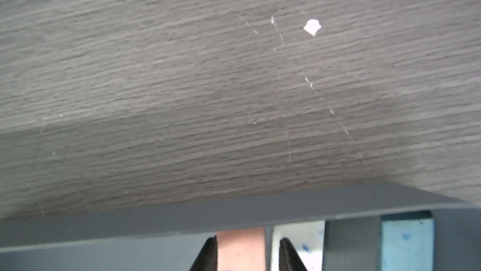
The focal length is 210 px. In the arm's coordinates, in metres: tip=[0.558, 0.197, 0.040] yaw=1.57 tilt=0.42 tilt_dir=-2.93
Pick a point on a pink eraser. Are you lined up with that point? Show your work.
Pink eraser: at (241, 265)
Going straight down, the gripper lands at: (256, 240)
Gap right in the image ~ -0.007 m
Gap up in the image ~ -0.013 m
Image right, in the arm's axes = (cos(yaw), sin(yaw)) = (cos(1.57), sin(1.57)) = (0.001, 1.000)
Image up, in the arm's axes = (-sin(yaw), cos(yaw)) = (-1.000, 0.001)
Move = gap right * image right + gap up * image up = -0.007 * (0.001, 1.000) + (-0.013) * (-1.000, 0.001) = (0.013, -0.007) m
New position = tip + move = (0.558, 0.197) + (0.013, -0.007) = (0.571, 0.190) m
Length of the move = sqrt(0.013**2 + (-0.007)**2) = 0.015 m
Lined up (within 0.02 m)? 0.015 < 0.02, so yes
